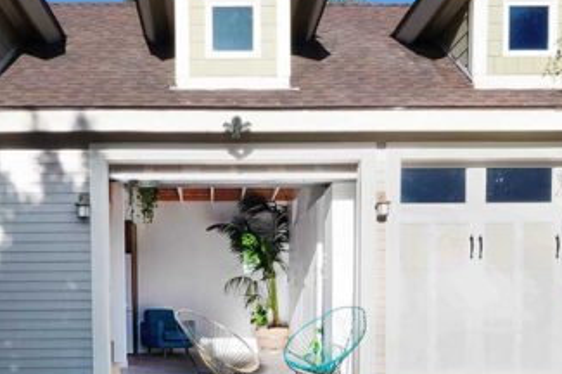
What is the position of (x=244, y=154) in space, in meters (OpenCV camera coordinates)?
(-0.48, -0.41, 7.56)

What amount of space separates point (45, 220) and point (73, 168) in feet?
2.28

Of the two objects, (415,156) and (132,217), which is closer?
(415,156)

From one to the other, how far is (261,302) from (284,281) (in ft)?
1.77

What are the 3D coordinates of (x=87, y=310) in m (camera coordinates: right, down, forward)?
(-2.33, 1.45, 7.33)

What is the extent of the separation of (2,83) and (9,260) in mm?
2234

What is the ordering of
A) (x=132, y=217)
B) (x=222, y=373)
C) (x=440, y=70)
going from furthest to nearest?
1. (x=132, y=217)
2. (x=440, y=70)
3. (x=222, y=373)

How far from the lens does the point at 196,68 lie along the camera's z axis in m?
7.73

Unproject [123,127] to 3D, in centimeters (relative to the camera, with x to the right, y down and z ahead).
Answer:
(-187, -71, 709)

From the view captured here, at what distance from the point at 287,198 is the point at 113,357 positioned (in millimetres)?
4251

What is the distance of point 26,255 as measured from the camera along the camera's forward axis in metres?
7.22

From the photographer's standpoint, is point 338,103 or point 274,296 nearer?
point 338,103

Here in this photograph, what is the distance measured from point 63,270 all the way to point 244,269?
425 centimetres

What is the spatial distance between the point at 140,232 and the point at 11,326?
3754mm

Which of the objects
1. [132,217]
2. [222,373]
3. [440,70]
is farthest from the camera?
[132,217]

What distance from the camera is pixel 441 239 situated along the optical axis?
26.1ft

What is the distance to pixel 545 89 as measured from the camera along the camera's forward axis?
8.02 meters

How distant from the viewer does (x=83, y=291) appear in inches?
288

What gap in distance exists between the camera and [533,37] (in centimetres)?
815

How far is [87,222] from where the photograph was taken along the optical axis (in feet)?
23.9

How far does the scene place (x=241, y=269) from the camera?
11.1m

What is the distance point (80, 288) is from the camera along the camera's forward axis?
24.0 ft

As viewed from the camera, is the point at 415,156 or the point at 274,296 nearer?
the point at 415,156
